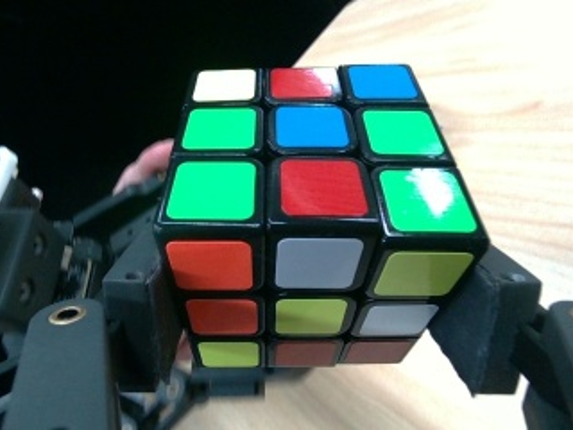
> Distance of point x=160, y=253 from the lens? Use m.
0.073 m.
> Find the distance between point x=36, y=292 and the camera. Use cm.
13.9 cm.
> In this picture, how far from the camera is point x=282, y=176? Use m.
0.075 m.
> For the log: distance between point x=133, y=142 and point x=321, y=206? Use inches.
43.9 in.
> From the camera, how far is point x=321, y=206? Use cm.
7.1 cm.
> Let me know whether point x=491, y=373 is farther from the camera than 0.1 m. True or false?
False.
